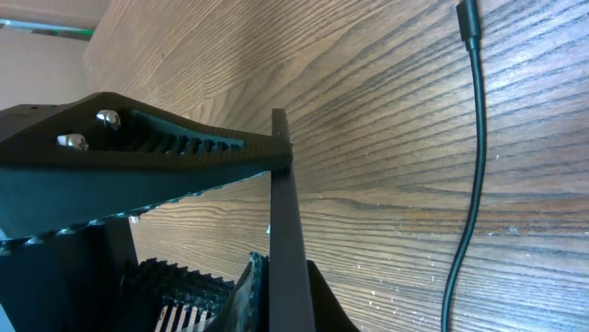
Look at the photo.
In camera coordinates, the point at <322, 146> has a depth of 25.1 centimetres.
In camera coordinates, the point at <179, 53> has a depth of 39.0 centimetres.
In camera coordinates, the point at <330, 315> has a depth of 6.0 centimetres.
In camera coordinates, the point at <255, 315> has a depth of 6.0 centimetres.
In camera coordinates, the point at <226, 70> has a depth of 32.6 centimetres.
